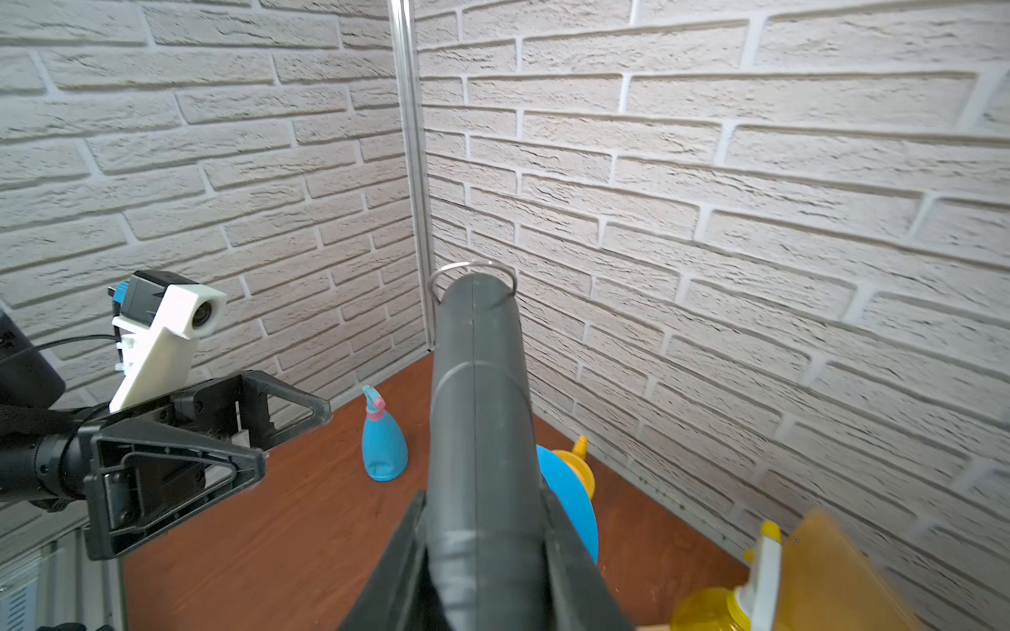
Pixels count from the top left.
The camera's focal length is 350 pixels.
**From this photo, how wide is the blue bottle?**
Something like 7.1 centimetres.

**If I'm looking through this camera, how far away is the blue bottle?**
That's 65.3 centimetres.

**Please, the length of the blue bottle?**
Maybe 15.0 centimetres.

